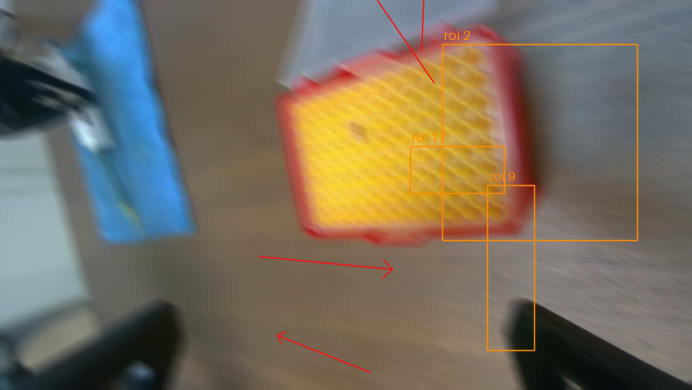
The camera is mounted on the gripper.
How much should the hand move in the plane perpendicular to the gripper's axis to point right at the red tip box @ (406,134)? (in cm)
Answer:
2.7 right, 2.1 up
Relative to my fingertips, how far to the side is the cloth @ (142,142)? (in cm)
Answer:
26.3 left
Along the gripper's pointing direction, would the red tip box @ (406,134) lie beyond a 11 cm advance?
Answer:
no
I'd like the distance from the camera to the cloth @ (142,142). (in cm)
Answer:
44.5
